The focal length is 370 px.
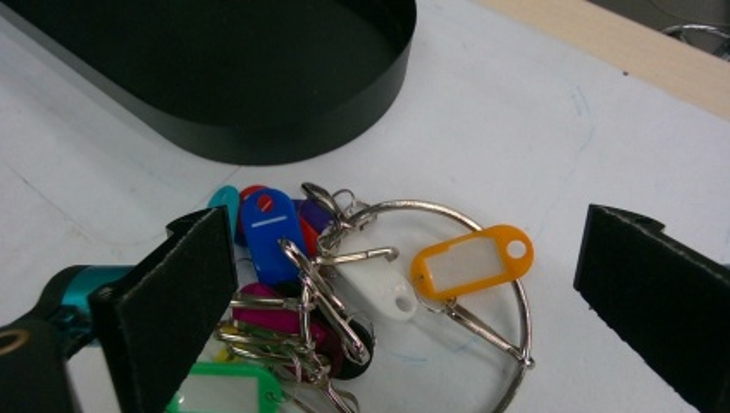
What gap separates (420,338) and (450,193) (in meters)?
0.067

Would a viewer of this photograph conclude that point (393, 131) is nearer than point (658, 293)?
No

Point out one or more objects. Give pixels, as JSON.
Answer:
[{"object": "large metal ring", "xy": [519, 298]}]

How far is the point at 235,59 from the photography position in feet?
0.679

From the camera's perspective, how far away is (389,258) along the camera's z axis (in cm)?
15.5

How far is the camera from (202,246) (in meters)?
0.077

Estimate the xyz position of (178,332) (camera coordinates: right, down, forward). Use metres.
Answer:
(-0.034, 0.023, 0.069)

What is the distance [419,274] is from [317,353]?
0.050 meters

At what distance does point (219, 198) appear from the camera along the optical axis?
160mm

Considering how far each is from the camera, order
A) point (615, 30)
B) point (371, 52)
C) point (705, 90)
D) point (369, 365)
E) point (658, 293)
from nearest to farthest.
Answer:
point (658, 293) → point (369, 365) → point (371, 52) → point (705, 90) → point (615, 30)

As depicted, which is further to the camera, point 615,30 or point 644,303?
point 615,30

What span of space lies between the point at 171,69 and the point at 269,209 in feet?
0.382

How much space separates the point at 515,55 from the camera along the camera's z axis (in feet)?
0.714

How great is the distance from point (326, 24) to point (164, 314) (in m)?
0.201

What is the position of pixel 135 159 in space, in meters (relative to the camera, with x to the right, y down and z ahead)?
(-0.109, -0.023, 0.177)

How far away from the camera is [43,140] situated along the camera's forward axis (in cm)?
18.0

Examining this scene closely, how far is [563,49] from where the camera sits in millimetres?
222

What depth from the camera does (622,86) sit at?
0.210 meters
